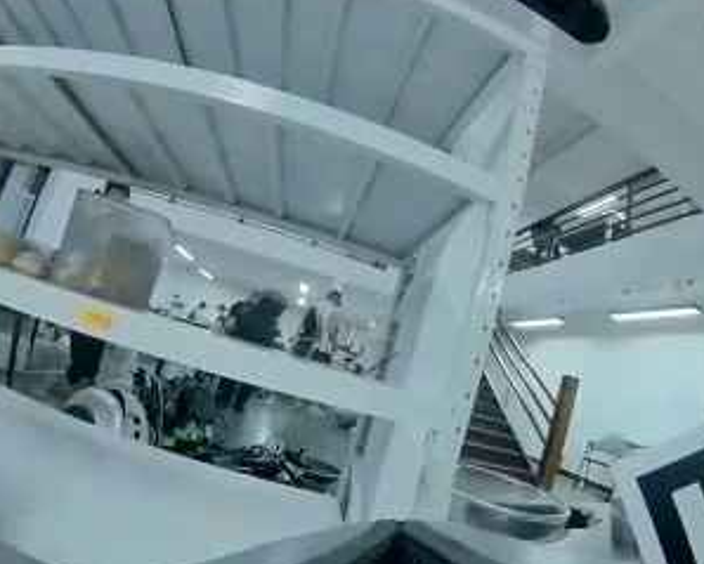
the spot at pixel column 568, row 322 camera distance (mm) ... 4639
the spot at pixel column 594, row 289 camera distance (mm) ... 3711
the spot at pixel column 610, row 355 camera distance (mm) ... 3761
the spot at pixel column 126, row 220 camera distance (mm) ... 839
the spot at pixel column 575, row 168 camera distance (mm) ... 3866
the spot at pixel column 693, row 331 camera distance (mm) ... 2856
